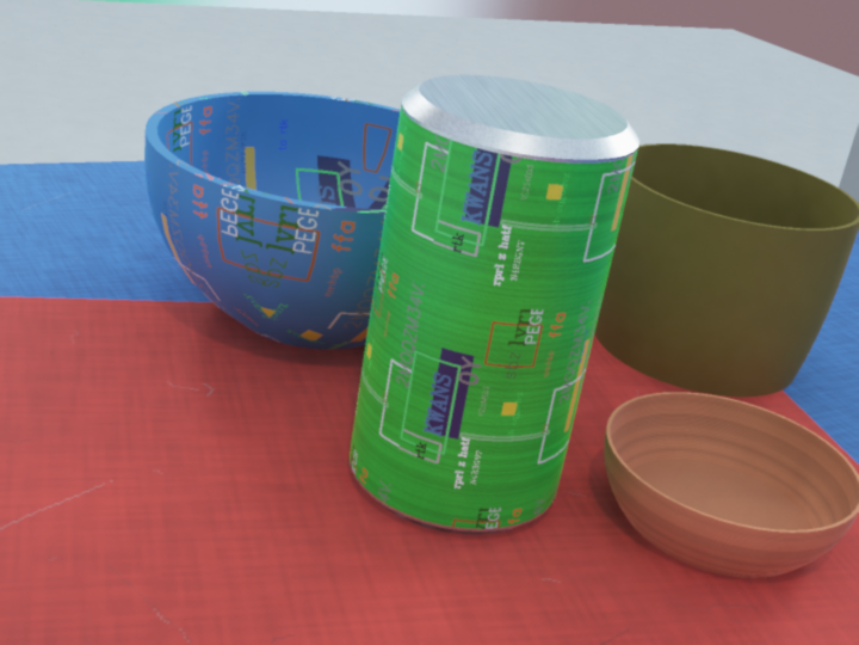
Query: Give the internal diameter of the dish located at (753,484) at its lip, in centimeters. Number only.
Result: 7.8
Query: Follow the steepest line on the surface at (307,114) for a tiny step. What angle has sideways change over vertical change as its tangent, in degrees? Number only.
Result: 2
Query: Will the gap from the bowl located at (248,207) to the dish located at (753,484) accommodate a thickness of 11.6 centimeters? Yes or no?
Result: No
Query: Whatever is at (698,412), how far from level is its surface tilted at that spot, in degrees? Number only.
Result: 79
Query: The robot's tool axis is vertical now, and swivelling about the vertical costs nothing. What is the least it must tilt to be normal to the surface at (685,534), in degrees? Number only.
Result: 73
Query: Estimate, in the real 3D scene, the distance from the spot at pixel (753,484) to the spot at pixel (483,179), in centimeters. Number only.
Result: 16.2
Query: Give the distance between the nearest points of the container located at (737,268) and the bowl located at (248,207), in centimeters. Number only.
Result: 4.3
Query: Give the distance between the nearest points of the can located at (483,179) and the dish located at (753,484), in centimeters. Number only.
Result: 1.2
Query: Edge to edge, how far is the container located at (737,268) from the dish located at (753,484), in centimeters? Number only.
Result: 4.6
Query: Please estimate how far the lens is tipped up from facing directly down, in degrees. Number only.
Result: 65
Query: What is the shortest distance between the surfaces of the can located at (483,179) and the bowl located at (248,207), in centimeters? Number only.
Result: 1.9
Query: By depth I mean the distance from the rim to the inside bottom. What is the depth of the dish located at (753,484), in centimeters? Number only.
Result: 2.1
